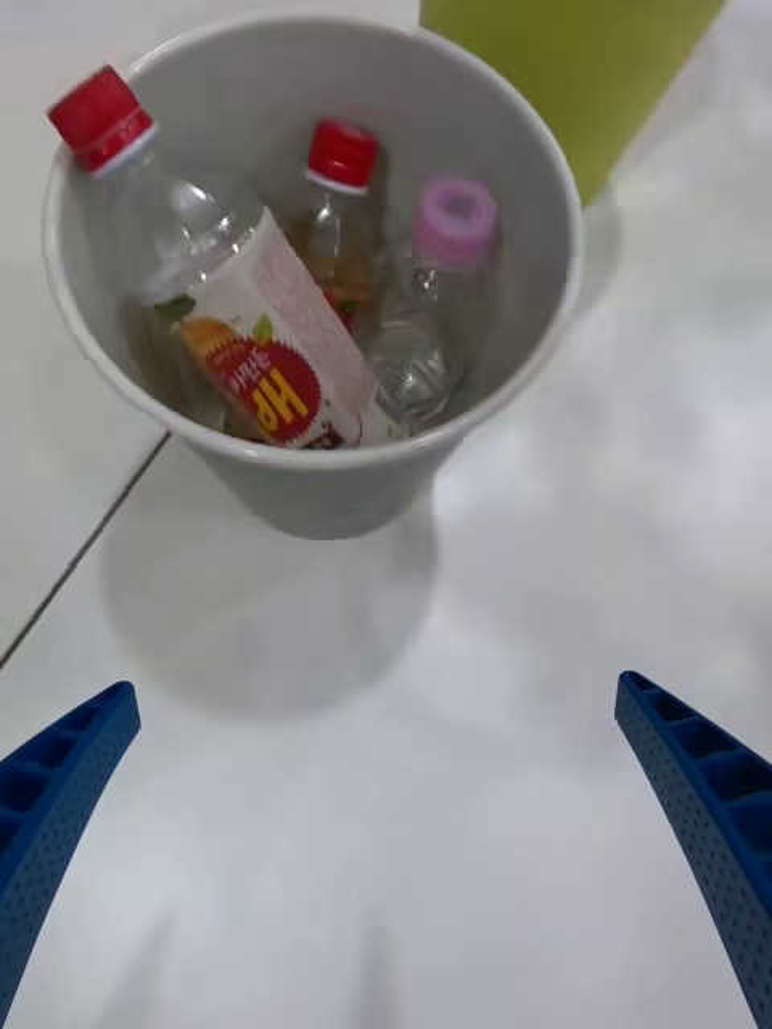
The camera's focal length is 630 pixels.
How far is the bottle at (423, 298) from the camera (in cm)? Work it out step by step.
Actual span ≈ 4.7 cm
Opposite edges: (391, 287), (481, 319)
Span in the image = sqrt((481 - 391)^2 + (319 - 287)^2) = 96 px
Distance = focal length * actual span / span in the image = 630 * 4.7 / 96 = 30.8 cm
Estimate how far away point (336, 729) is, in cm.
41.2
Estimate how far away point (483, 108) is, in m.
0.276
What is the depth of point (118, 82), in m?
0.225
